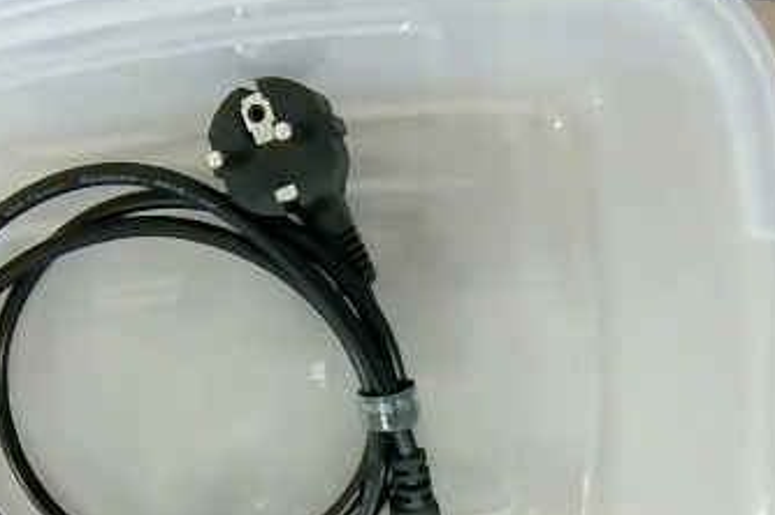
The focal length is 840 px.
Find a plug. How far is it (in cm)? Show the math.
Position in the image: (277, 135)
Endpoints: (281, 217), (338, 119)
Apparent size = sqrt((338 - 281)**2 + (217 - 119)**2) = 113 px
Physical size ~ 3.1 cm
Depth = focal length * physical size / apparent size = 840 * 3.1 / 113 = 23.0 cm
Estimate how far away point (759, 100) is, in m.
0.148
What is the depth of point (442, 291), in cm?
26.7
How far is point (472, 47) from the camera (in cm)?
20.7
